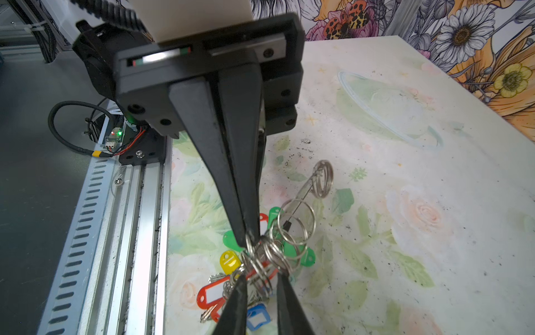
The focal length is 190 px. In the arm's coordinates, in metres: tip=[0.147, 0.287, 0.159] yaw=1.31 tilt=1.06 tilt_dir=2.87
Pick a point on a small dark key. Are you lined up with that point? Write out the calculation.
Small dark key: pixel (207, 316)
Going straight down, the gripper lands at: (260, 284)
Gap right in the image ≈ -0.055 m
Gap up in the image ≈ -0.014 m
Image right, in the arm's axes = (cos(yaw), sin(yaw)) = (cos(1.31), sin(1.31)) = (0.258, 0.966)
Image up, in the arm's axes = (-sin(yaw), cos(yaw)) = (-0.966, 0.258)
Move = gap right × image right + gap up × image up = -0.055 × (0.258, 0.966) + (-0.014) × (-0.966, 0.258) = (-0.001, -0.057) m
Goal = tip + move = (0.147, 0.287) + (-0.001, -0.057) = (0.146, 0.230) m
Distance to move = √((-0.001)² + (-0.057)²) = 0.057 m
Lined up (within 0.02 m)? 0.057 ≥ 0.02, so no
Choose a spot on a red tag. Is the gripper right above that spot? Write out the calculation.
Red tag: pixel (211, 292)
Going straight down, the gripper lands at: (260, 284)
Gap right in the image ≈ -0.053 m
Gap up in the image ≈ 0.009 m, after correcting for the viewing angle (in raw pixels, the point is below the landing spot)
Image right, in the arm's axes = (cos(yaw), sin(yaw)) = (cos(1.31), sin(1.31)) = (0.258, 0.966)
Image up, in the arm's axes = (-sin(yaw), cos(yaw)) = (-0.966, 0.258)
Move = gap right × image right + gap up × image up = -0.053 × (0.258, 0.966) + 0.009 × (-0.966, 0.258) = (-0.022, -0.049) m
Goal = tip + move = (0.147, 0.287) + (-0.022, -0.049) = (0.125, 0.238) m
Distance to move = √((-0.022)² + (-0.049)²) = 0.054 m
Lined up (within 0.02 m)? 0.054 ≥ 0.02, so no
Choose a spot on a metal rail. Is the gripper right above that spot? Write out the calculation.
Metal rail: pixel (138, 232)
Going straight down, the gripper lands at: (260, 284)
Gap right in the image ≈ -0.165 m
Gap up in the image ≈ 0.078 m
Image right, in the arm's axes = (cos(yaw), sin(yaw)) = (cos(1.31), sin(1.31)) = (0.258, 0.966)
Image up, in the arm's axes = (-sin(yaw), cos(yaw)) = (-0.966, 0.258)
Move = gap right × image right + gap up × image up = -0.165 × (0.258, 0.966) + 0.078 × (-0.966, 0.258) = (-0.118, -0.139) m
Goal = tip + move = (0.147, 0.287) + (-0.118, -0.139) = (0.029, 0.148) m
Distance to move = √((-0.118)² + (-0.139)²) = 0.182 m
Lined up (within 0.02 m)? 0.182 ≥ 0.02, so no
